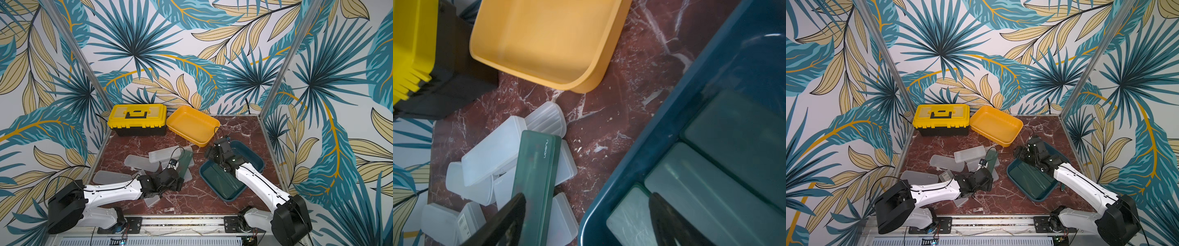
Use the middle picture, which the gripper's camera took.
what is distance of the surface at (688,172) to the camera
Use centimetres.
About 15.9 centimetres.

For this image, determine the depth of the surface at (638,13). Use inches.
About 9.4 inches.

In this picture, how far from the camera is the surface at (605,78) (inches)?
About 9.8 inches.

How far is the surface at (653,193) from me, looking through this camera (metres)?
About 0.090 metres.

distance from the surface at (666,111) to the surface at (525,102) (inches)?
About 11.7 inches.

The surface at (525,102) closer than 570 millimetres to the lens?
Yes.

